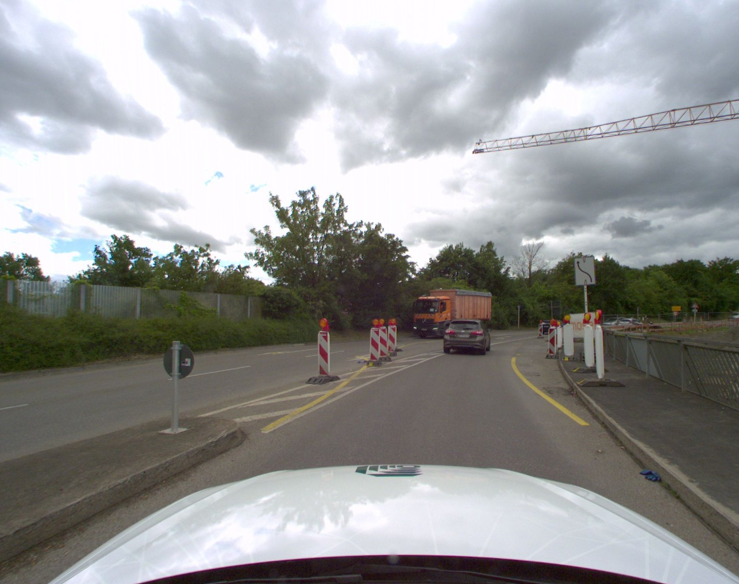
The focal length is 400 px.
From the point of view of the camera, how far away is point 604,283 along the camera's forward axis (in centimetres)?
5957

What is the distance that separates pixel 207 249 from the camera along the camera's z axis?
19.5 metres

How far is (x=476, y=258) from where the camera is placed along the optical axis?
51.5m

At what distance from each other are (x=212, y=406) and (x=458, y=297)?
88.1 feet

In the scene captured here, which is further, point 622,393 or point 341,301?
point 341,301

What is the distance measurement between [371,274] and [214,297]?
1325 centimetres

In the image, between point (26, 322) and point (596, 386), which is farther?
point (26, 322)

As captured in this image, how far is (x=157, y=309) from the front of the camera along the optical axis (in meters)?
16.8

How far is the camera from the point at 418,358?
46.8 feet

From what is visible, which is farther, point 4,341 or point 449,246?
point 449,246

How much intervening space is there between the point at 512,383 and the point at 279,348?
1272cm

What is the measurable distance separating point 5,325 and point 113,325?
2927 millimetres

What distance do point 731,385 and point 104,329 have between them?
16.1 metres

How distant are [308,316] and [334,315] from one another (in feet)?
15.0

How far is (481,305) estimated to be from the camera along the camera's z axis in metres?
34.4

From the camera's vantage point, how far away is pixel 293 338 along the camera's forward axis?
21425 mm

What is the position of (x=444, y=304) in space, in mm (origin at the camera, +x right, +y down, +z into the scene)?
(5755, 978, 30267)

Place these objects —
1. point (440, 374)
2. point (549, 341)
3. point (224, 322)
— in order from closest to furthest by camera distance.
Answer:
point (440, 374) < point (549, 341) < point (224, 322)

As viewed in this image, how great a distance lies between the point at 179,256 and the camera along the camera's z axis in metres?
18.9

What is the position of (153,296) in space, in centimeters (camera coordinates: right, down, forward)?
(-882, 18, 1652)

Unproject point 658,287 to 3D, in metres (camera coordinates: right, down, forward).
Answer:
(55.47, -0.94, 74.31)

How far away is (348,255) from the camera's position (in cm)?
2767

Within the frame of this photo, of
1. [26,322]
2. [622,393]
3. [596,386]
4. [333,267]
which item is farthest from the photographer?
[333,267]
